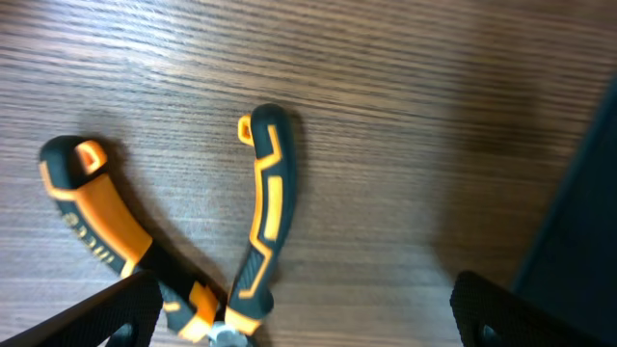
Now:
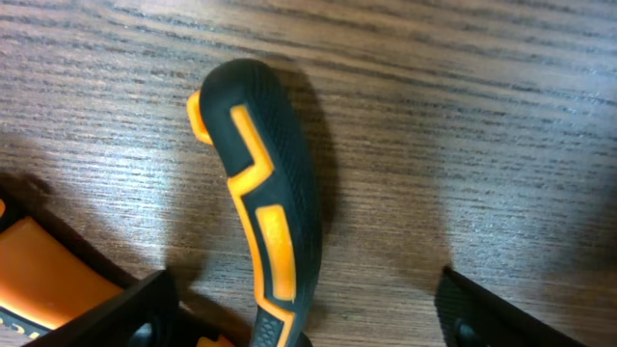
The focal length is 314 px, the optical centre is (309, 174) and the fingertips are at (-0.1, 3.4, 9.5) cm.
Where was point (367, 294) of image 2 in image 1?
[309, 248]
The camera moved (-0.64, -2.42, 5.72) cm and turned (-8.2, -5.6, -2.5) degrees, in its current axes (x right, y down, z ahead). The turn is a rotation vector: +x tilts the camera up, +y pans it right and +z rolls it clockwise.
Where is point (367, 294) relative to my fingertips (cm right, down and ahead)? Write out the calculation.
Same point in image 1: (309, 248)
Lens distortion: small
Without the rotation = (309, 248) rotated by (8.2, 5.6, 2.5) degrees = (337, 203)
Disparity in y = 203 - 294 = -91 px
Pixels from centre = 203 - 174 = 29 px
Depth = (focal length * move down - pixels from centre * move ahead) / disparity = (314 * (-2.42) - 29 * 5.72) / (-91) = (-759.88 - 165.88) / (-91) = -925.76 / (-91) = 10.2 cm
Right of the camera = (x - centre x) * depth / focal length = (367 - 309) * 10.2 / 314 = 1.9 cm
Down from the camera = (y - centre y) * depth / focal length = (294 - 174) * 10.2 / 314 = 3.9 cm
Offset = (right, down, depth) - fingertips = (1.9, 3.9, 10.2) - (-0.1, 3.4, 9.5) = (2.0, 0.5, 0.7) cm
Would closing now pinch that exact spot? maybe
